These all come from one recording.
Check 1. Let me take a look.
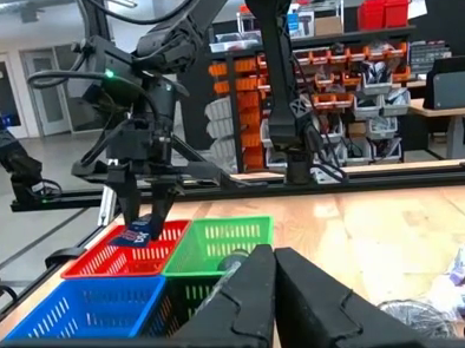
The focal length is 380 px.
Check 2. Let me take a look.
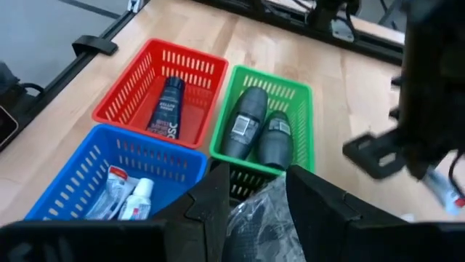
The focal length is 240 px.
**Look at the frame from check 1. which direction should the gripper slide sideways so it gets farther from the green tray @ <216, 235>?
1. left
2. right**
2.

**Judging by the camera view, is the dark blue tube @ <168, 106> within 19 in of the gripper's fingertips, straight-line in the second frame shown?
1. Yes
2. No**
1.

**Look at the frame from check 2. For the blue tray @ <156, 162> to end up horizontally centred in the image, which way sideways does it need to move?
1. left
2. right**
2.

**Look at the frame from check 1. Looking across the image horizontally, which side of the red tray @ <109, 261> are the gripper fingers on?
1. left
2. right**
2.

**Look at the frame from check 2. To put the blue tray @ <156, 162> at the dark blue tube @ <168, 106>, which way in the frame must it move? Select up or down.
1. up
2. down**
1.

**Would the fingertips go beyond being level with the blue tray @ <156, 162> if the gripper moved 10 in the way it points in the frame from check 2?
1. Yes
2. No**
1.

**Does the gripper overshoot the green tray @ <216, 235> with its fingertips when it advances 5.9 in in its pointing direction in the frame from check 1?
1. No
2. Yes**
1.

